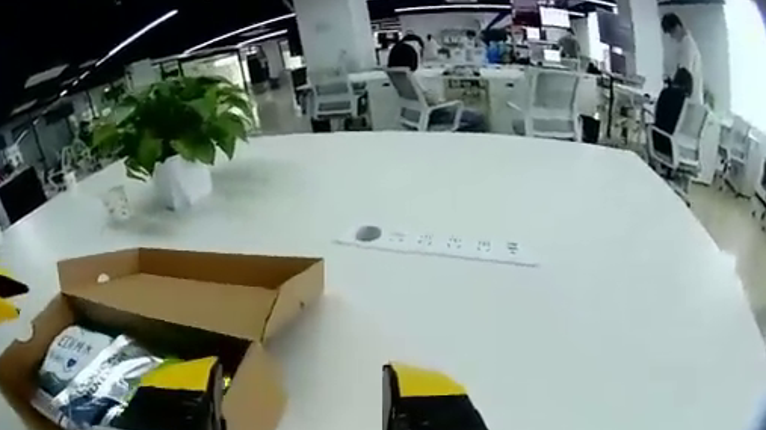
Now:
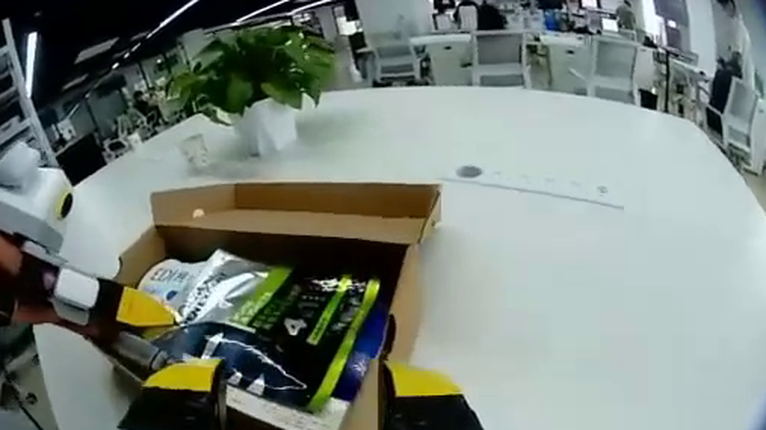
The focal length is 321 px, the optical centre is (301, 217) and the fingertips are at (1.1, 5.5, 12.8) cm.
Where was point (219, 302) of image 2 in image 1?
[117, 381]
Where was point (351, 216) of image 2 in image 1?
[239, 287]
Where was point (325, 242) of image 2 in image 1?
[193, 329]
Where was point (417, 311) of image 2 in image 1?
[276, 402]
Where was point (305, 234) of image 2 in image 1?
[177, 322]
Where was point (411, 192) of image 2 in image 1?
[292, 266]
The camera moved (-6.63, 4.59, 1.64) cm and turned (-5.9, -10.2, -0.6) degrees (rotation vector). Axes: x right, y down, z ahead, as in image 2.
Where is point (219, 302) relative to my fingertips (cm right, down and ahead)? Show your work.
Same point in image 1: (117, 381)
Lens distortion: too large to triangulate
Depth by eye: about 24.1 cm
Right of the camera: about -6.5 cm
Down from the camera: about 6.8 cm
Offset = (right, down, depth) - fingertips = (-6.5, 6.8, 24.1) - (1.1, 5.5, 12.8) = (-7.6, 1.3, 11.3) cm
Between the fingers? no
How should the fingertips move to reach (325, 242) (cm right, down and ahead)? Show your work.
Same point in image 1: (193, 329)
Lens distortion: too large to triangulate
Depth by eye: about 24.1 cm
Right of the camera = (x - centre x) * depth / focal length = (325 - 301) * 24.1 / 321 = 1.8 cm
Down from the camera = (y - centre y) * depth / focal length = (242 - 217) * 24.1 / 321 = 1.9 cm
Offset = (right, down, depth) - fingertips = (1.8, 1.9, 24.1) - (1.1, 5.5, 12.8) = (0.7, -3.6, 11.3) cm
Between the fingers? no
